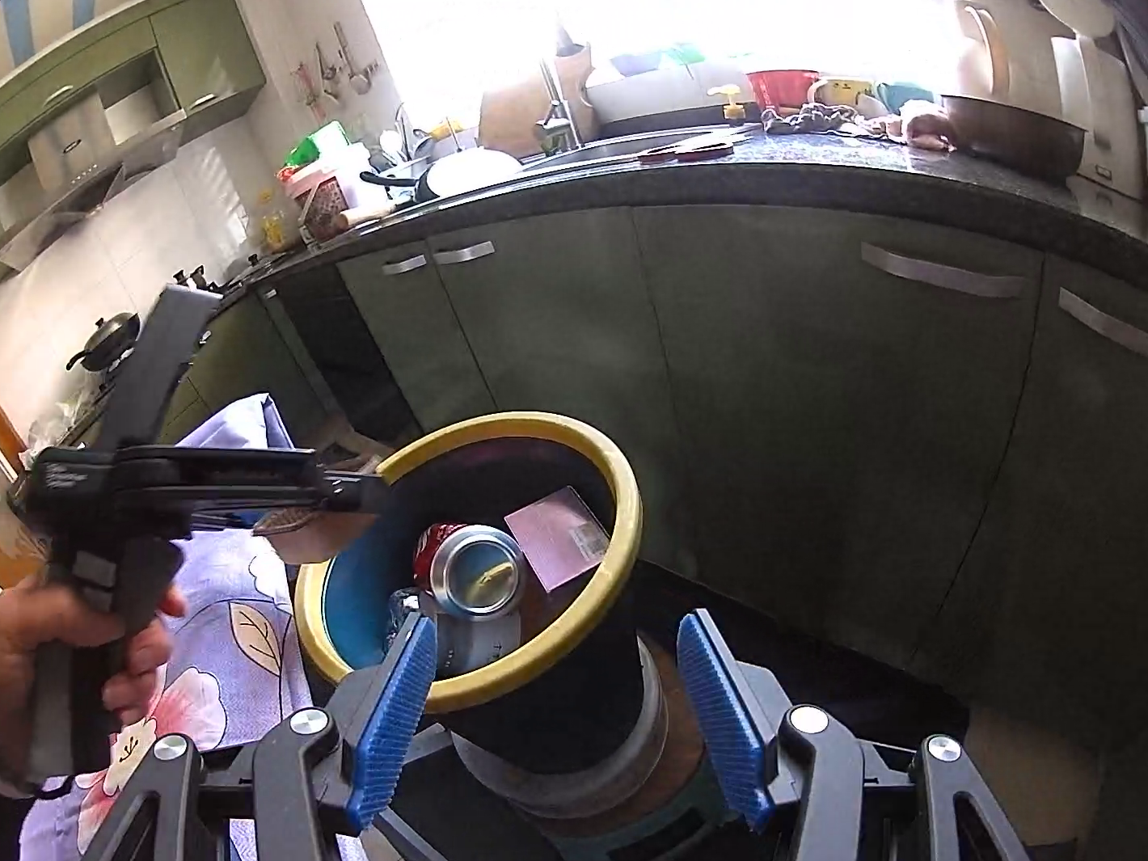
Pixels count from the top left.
From the image, the width of the can seen at (476, 566) is estimated at 6 centimetres.
